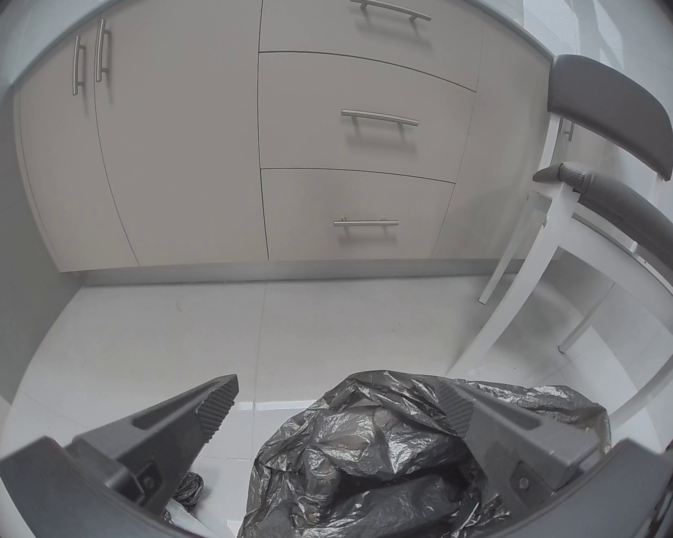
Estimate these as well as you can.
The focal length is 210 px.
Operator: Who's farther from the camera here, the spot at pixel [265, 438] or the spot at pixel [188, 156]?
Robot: The spot at pixel [188, 156]
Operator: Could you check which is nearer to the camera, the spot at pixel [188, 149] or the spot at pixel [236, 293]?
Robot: The spot at pixel [188, 149]
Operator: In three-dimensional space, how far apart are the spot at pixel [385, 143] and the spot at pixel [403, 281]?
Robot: 17 inches
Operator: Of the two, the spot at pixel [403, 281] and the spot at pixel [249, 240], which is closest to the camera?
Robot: The spot at pixel [249, 240]
